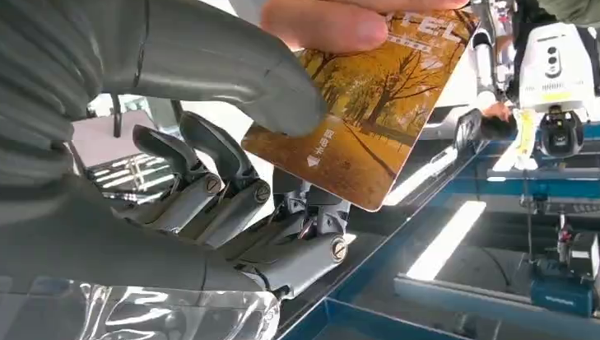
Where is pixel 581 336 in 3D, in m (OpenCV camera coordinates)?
(1.490, 0.881, 1.788)

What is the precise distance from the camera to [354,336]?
2422 millimetres

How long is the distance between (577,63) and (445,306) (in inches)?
66.14

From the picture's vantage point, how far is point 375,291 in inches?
107.30

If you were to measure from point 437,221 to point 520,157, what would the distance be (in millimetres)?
2070

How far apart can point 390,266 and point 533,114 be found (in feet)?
5.882

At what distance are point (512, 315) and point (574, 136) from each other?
1130mm

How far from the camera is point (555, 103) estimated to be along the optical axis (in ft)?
4.978

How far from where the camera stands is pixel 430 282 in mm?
2460

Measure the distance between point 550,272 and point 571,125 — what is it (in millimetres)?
739

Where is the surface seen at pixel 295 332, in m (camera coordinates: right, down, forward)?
(-0.030, 1.085, 2.377)

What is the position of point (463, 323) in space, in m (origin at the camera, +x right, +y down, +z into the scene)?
(1.049, 0.986, 2.210)

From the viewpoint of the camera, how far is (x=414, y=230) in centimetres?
340.2

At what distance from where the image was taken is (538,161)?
1.732m

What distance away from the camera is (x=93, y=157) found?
134.6 cm

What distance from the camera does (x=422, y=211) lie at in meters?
3.601

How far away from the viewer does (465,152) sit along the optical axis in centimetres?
484.0

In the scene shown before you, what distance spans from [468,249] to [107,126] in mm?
2957
